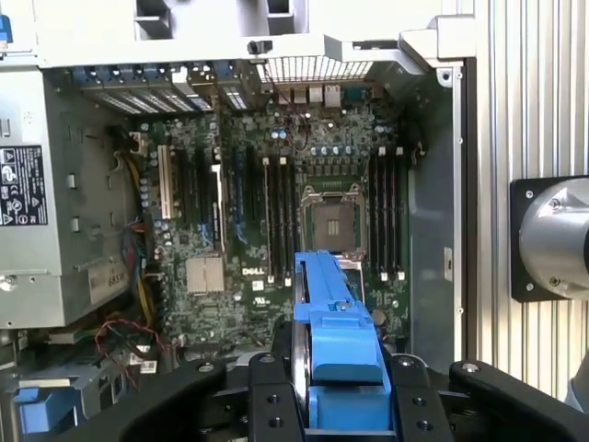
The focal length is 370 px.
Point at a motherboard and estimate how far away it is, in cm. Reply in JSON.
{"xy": [246, 189], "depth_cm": 44.1}
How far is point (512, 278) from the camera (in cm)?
47.6
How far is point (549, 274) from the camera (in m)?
0.44
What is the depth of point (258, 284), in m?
0.45
